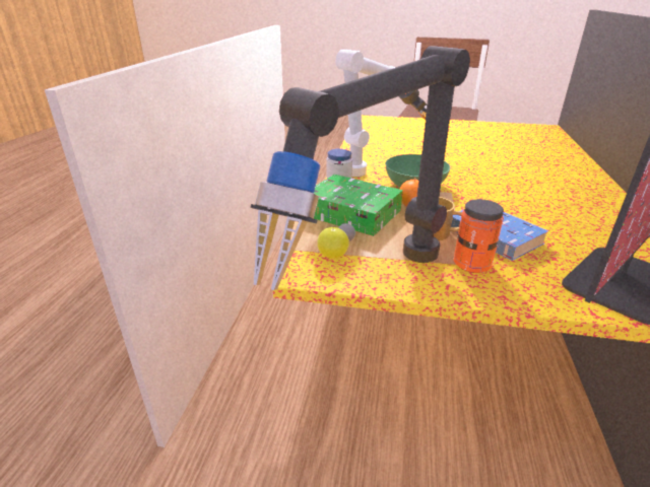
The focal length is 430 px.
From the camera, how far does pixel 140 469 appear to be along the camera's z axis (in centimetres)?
115.8

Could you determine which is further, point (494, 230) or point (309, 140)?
point (494, 230)

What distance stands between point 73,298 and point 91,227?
112.6 centimetres

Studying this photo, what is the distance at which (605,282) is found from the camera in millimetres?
694

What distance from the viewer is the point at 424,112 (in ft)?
4.760

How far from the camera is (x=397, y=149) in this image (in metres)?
1.578

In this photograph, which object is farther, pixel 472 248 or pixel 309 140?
pixel 472 248

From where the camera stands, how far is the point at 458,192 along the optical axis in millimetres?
1254

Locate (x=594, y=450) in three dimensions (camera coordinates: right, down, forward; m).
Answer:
(0.752, 0.579, 1.206)

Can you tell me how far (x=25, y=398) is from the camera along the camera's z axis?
53.37 inches

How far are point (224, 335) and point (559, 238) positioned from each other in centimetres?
113.6

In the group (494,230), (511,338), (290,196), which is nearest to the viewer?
(290,196)

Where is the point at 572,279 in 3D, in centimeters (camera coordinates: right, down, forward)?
(49.5, 7.2, 86.5)

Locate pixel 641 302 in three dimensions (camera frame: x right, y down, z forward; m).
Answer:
(0.587, 0.110, 0.802)

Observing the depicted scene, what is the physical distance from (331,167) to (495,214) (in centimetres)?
53.1

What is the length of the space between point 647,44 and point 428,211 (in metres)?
0.919

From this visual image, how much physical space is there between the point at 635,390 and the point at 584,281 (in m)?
0.484

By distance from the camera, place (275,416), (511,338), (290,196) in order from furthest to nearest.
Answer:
(511,338), (275,416), (290,196)

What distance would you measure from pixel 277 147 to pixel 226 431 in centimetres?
126.1

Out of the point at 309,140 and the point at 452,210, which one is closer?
the point at 309,140

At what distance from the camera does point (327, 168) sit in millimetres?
1249

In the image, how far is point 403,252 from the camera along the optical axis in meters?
0.952

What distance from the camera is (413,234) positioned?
0.927 meters
